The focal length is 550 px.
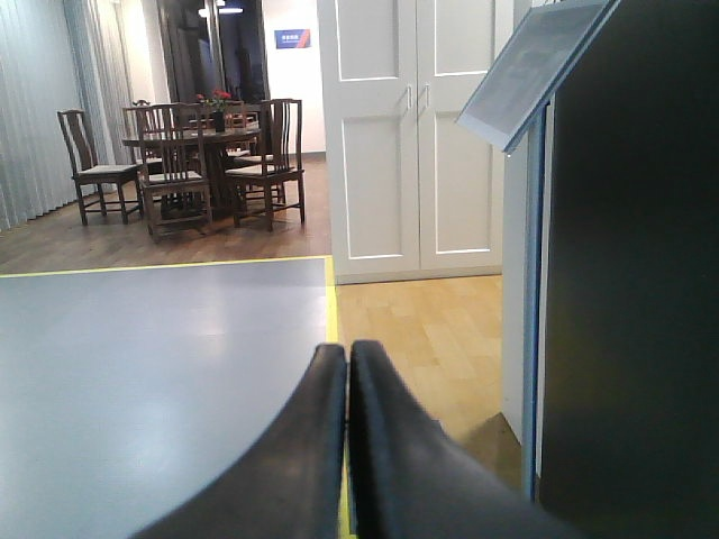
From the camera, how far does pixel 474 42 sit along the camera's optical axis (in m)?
2.44

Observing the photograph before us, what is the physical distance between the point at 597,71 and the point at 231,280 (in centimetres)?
249.9

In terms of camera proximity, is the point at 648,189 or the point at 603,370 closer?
the point at 648,189

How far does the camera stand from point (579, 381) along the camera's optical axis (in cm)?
105.4

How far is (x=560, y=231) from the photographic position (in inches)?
40.03

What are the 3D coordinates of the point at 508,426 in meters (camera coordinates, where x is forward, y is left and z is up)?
(1.660, -0.489, -0.531)

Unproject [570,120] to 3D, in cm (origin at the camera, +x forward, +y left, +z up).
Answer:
(94.4, -38.4, 21.9)

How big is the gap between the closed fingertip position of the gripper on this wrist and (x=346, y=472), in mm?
20

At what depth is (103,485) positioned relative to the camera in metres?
1.58

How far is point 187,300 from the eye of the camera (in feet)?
9.34

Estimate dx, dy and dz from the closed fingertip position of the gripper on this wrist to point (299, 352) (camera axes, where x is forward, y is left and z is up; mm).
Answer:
(2115, 184, -389)

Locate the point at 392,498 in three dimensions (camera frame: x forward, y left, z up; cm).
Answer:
(6.4, -0.6, -2.9)

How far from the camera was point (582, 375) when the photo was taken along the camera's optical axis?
3.396ft

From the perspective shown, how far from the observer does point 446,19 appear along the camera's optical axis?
2.41 m

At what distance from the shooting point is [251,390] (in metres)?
2.00

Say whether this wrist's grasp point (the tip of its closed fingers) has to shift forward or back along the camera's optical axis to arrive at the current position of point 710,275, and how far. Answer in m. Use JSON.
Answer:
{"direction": "forward", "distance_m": 0.546}

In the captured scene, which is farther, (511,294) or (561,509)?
(511,294)

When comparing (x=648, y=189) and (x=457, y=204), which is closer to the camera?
(x=648, y=189)

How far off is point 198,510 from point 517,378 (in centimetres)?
168.3

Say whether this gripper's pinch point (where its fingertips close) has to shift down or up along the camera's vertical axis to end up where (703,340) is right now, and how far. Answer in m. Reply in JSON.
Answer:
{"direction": "down", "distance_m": 0.083}

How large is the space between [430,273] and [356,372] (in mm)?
2730

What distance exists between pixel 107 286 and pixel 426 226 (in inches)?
73.92

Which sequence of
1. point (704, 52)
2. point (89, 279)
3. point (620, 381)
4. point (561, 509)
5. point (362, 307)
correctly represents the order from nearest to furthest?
point (704, 52) → point (620, 381) → point (561, 509) → point (362, 307) → point (89, 279)

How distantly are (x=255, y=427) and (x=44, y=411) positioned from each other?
0.82m

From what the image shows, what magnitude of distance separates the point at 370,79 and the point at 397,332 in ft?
3.72

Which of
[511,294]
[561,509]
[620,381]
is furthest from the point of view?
[511,294]

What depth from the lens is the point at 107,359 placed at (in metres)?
2.34
